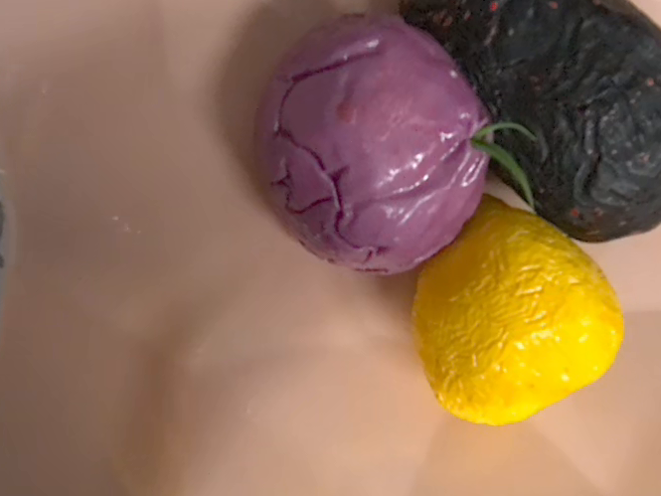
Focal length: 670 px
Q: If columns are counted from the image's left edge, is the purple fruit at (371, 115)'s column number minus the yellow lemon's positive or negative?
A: negative
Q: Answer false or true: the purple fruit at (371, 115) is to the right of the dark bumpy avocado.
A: false
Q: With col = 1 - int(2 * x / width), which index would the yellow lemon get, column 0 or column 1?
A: column 0
